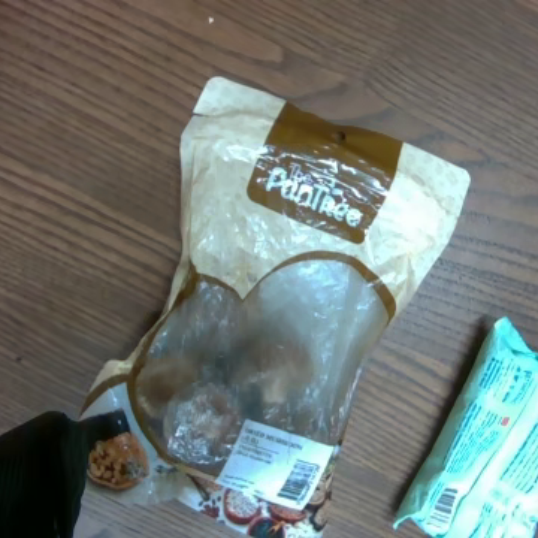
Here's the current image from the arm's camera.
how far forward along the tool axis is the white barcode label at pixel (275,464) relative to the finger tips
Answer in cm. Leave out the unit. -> 9.9
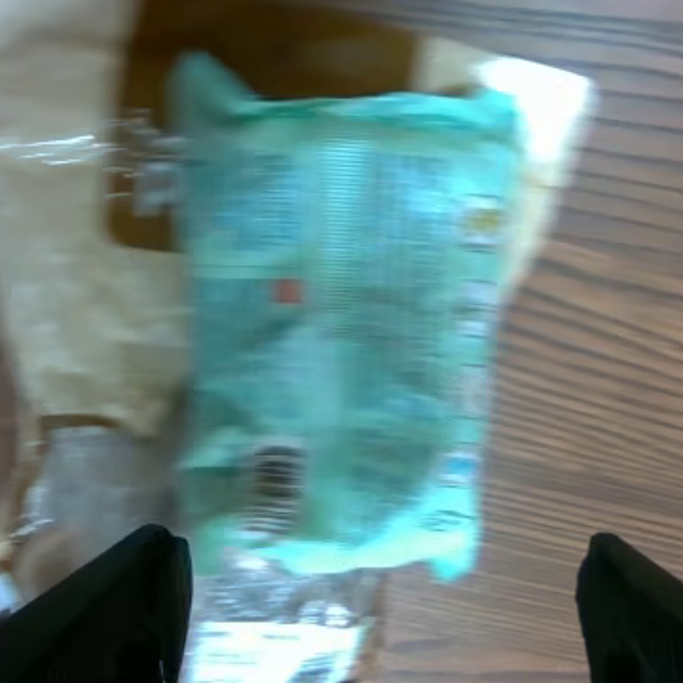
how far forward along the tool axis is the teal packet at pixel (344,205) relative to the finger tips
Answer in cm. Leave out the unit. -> 6.0
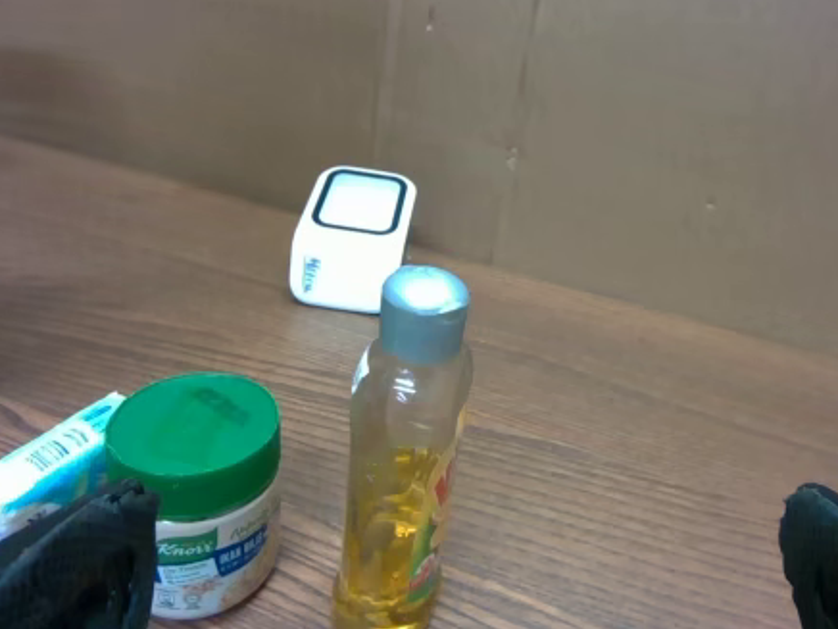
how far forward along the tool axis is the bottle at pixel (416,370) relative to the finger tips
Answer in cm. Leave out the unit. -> 11.3
